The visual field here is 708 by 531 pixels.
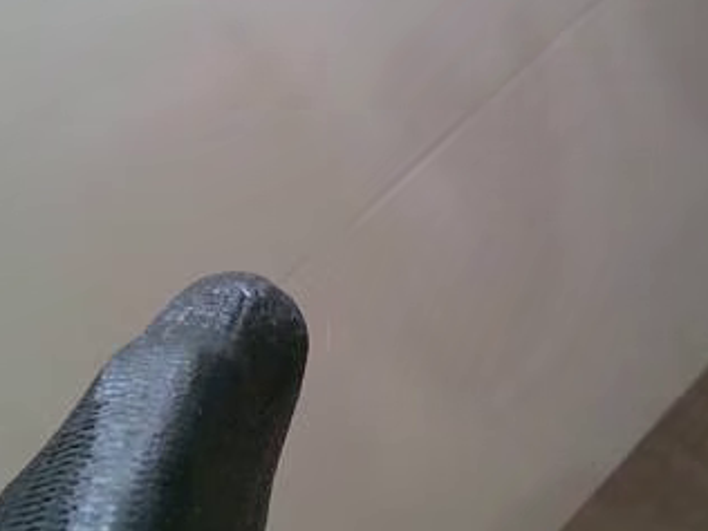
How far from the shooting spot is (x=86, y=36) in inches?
16.20

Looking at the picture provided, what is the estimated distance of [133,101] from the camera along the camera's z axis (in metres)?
0.438

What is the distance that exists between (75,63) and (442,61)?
209mm

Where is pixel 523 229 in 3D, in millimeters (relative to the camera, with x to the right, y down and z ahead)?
(121, -25, 642)

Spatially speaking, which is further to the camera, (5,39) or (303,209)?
(303,209)

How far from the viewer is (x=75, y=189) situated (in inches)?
17.45

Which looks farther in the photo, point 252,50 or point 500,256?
point 500,256

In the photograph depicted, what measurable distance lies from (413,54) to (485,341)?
0.834 feet

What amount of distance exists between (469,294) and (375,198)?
129 mm

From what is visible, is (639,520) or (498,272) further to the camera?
(639,520)

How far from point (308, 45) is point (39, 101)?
0.438ft

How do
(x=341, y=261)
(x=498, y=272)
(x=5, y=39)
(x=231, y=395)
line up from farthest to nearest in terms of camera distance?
(x=498, y=272)
(x=341, y=261)
(x=5, y=39)
(x=231, y=395)

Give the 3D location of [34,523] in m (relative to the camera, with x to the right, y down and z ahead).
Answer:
(-0.021, 0.017, 0.064)

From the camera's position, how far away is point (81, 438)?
2.77 inches

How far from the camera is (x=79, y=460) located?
68 millimetres

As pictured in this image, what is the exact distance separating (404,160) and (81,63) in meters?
0.200

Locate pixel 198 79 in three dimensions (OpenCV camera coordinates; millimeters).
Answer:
(-74, -90, 450)

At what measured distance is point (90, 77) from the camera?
421mm

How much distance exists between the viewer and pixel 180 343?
0.083m

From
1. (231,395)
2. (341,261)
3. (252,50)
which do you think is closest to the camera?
(231,395)

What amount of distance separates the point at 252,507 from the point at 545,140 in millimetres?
552

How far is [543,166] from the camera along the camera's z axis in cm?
62.1

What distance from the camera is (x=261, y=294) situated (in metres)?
0.097
